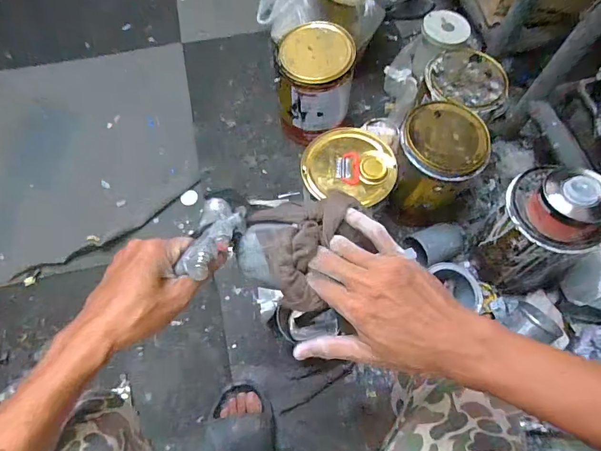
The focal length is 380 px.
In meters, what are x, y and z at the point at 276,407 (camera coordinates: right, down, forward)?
(-0.042, 0.328, 0.684)

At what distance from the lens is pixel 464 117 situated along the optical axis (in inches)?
27.77

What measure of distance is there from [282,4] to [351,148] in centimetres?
55.0

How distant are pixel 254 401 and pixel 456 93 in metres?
0.690

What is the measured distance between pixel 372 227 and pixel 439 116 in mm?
466

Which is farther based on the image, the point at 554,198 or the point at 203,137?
the point at 203,137

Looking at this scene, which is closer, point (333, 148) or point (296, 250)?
point (296, 250)

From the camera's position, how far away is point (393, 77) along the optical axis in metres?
1.021

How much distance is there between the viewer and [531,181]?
64.4cm

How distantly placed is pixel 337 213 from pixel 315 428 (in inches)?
19.67

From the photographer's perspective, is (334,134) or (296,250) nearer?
(296,250)

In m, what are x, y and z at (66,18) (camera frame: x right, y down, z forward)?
(-0.713, -0.631, 1.161)

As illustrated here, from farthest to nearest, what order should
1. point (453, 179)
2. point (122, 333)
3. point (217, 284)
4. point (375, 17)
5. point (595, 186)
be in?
1. point (375, 17)
2. point (217, 284)
3. point (453, 179)
4. point (595, 186)
5. point (122, 333)

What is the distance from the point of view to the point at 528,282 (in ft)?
2.339

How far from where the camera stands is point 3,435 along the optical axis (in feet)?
0.828

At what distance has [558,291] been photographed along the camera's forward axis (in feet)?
2.479

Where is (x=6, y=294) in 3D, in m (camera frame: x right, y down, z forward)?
(-0.581, 0.136, 0.752)

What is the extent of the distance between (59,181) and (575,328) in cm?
114.8

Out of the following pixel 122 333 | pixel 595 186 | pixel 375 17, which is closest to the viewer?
pixel 122 333

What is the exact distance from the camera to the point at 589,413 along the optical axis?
0.836 ft

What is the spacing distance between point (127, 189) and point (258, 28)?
560 mm

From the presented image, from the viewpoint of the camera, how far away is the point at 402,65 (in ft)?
3.356

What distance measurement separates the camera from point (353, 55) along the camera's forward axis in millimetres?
744
